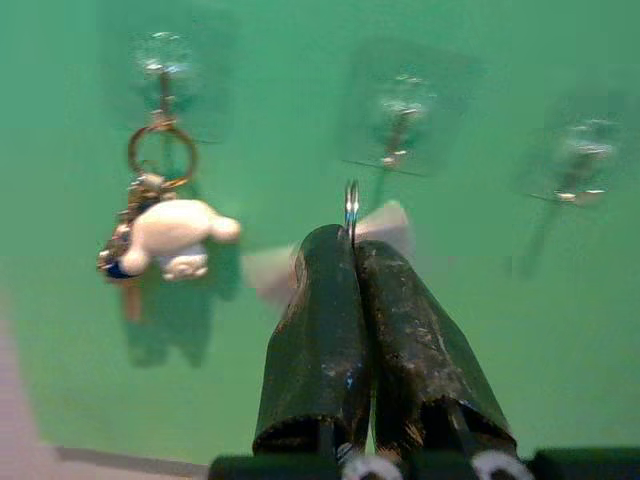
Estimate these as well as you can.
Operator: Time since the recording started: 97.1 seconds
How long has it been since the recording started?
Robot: 97.1 seconds
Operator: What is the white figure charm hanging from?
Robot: A key ring on the left hook
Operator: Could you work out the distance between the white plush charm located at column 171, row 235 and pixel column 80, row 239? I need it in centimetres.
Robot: Around 6 cm.
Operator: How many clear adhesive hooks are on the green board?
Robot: Three
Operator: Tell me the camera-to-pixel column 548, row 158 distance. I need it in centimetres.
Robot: About 18 cm from the camera.
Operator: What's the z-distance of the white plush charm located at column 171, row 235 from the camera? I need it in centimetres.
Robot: Maybe 17 cm.
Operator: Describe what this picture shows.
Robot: A dark two-fingered gripper holds a small metal ring with something pale behind it, in front of a green board with clear hooks, one of which holds keys and a white charm.
